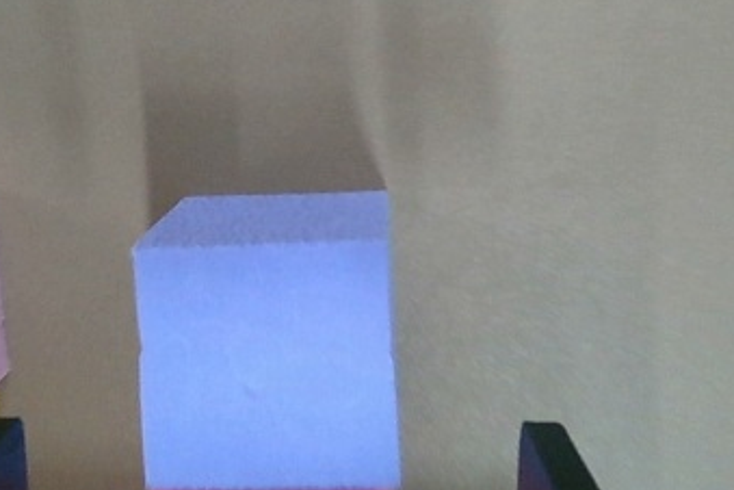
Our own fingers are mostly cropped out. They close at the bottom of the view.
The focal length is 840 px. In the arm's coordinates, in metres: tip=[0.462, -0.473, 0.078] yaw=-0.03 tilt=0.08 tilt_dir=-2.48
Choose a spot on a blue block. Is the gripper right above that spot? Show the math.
Blue block: pixel (263, 293)
Spot straight below the gripper: (284, 419)
Offset right in the image: about -0.004 m
Offset up in the image: about 0.029 m
Image right, in the arm's axes = (cos(yaw), sin(yaw)) = (cos(-0.03), sin(-0.03)) = (1.000, -0.030)
Image up, in the arm's axes = (-sin(yaw), cos(yaw)) = (0.030, 1.000)
Move = offset right * image right + offset up * image up = -0.004 * (1.000, -0.030) + 0.029 * (0.030, 1.000) = (-0.003, 0.029) m
New position = tip + move = (0.462, -0.473) + (-0.003, 0.029) = (0.459, -0.444) m
Distance to move = sqrt((-0.003)^2 + 0.029^2) = 0.029 m
Lined up (within 0.02 m)? 0.029 >= 0.02, so no
